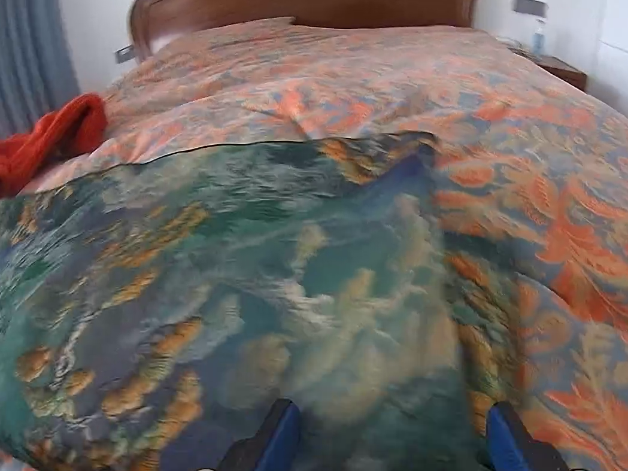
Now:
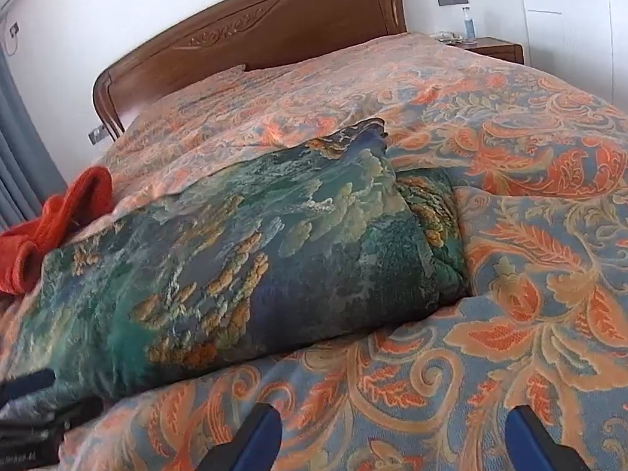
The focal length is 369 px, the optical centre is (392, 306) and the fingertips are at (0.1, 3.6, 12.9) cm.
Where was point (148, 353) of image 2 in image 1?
[28, 440]
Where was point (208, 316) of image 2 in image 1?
[98, 446]
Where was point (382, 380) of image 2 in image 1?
out of view
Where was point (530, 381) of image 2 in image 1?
out of view
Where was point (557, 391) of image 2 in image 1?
out of view
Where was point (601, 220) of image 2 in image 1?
out of view
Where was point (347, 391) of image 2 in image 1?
out of view
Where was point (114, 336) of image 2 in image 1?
out of view
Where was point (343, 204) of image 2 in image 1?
[348, 324]
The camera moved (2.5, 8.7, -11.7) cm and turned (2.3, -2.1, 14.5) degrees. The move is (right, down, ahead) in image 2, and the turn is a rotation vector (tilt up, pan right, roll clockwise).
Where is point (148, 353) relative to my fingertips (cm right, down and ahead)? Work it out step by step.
Same point in image 1: (28, 440)
Lens distortion: too large to triangulate
Depth ≈ 23.7 cm
Right of the camera ≈ -18.8 cm
Down from the camera ≈ 3.6 cm
Offset = (right, down, depth) - fingertips = (-18.8, 3.6, 23.7) - (0.1, 3.6, 12.9) = (-18.9, 0.0, 10.8) cm
Would closing now pinch that exact spot? no
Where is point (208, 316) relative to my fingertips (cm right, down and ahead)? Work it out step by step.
Same point in image 1: (98, 446)
Lens distortion: too large to triangulate
Depth ≈ 23.2 cm
Right of the camera ≈ -12.7 cm
Down from the camera ≈ 0.7 cm
Offset = (right, down, depth) - fingertips = (-12.7, 0.7, 23.2) - (0.1, 3.6, 12.9) = (-12.8, -2.9, 10.3) cm
Would closing now pinch that exact spot? no
